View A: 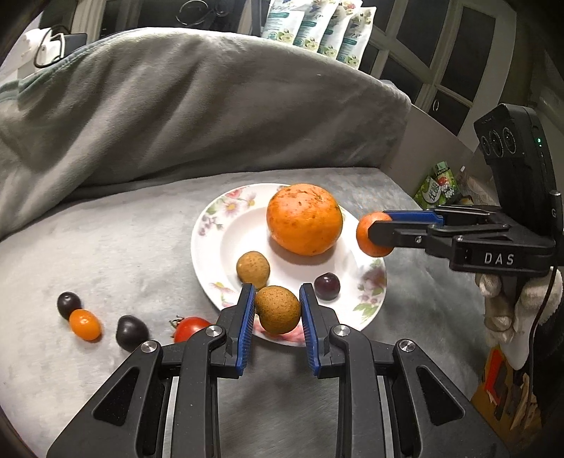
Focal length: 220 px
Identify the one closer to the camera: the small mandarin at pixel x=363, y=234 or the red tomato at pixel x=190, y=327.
red tomato

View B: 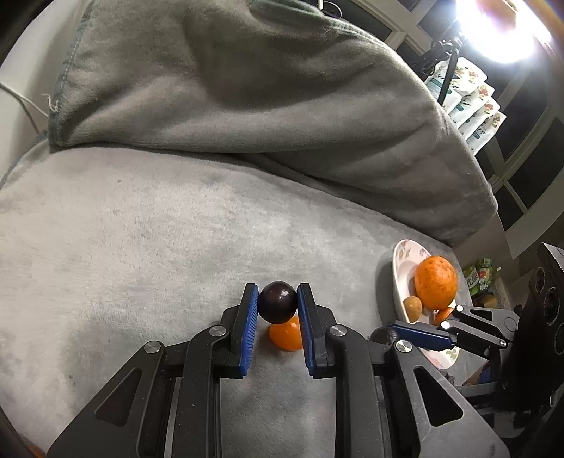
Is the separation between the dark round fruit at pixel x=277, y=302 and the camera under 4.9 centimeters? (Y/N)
N

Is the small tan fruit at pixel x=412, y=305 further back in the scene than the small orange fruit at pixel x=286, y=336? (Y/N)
Y

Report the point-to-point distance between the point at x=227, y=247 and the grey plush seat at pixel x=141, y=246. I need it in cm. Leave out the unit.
6.5

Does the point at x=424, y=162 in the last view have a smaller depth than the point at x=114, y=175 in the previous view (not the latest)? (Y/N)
N

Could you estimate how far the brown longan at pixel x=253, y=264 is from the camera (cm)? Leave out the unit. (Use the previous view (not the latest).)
16.6

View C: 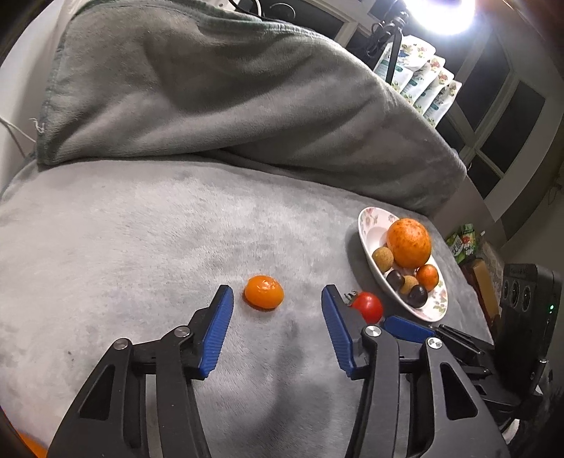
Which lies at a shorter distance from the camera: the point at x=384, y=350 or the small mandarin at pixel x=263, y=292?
point at x=384, y=350

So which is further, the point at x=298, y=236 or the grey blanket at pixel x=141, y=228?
point at x=298, y=236

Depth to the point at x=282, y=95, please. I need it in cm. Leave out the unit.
21.4

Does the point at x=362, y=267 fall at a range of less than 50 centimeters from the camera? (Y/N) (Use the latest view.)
Y

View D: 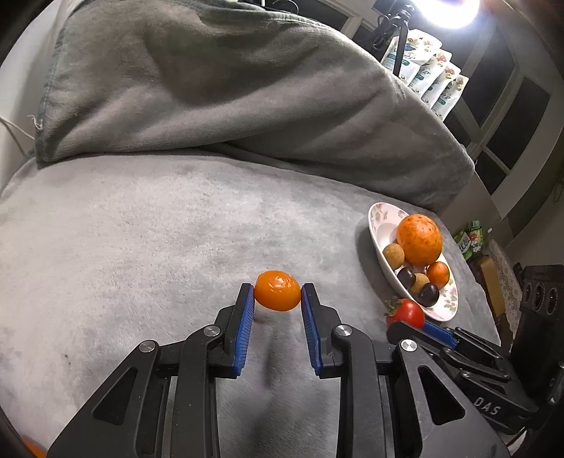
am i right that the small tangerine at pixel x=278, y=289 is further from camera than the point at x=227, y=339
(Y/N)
Y

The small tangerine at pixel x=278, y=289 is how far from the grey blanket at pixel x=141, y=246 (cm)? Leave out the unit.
10.2

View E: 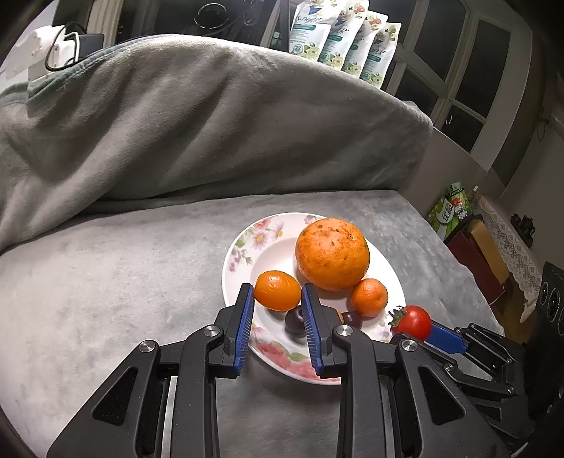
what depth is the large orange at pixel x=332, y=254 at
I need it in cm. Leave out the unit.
17.2

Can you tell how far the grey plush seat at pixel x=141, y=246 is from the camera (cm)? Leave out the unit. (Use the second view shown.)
12.7

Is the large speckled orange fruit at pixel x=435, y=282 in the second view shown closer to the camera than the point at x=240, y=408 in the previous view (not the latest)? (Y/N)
N

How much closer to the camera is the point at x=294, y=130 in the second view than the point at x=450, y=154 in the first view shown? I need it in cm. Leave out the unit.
39.2

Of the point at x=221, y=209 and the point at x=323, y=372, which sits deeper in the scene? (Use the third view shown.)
point at x=221, y=209

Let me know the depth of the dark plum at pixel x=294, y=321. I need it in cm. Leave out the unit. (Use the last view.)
16.1

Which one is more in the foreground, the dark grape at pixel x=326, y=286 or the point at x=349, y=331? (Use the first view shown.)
point at x=349, y=331

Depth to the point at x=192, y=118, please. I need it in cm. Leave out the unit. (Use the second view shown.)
17.2

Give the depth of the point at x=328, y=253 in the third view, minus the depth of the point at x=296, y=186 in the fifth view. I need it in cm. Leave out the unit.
-9.6

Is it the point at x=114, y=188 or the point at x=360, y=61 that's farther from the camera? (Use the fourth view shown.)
point at x=360, y=61

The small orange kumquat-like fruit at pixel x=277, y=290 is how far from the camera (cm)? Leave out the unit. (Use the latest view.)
11.5

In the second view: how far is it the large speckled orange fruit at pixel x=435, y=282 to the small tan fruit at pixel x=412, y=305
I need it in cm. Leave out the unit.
4.7

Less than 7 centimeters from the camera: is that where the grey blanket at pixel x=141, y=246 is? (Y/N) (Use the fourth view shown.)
N

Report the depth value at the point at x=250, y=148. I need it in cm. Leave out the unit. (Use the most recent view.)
23.7

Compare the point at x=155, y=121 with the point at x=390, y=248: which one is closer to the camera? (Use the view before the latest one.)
point at x=155, y=121

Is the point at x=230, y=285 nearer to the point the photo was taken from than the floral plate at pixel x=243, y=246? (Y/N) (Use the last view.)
Y

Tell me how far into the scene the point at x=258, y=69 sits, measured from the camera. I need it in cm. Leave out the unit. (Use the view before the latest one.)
17.5

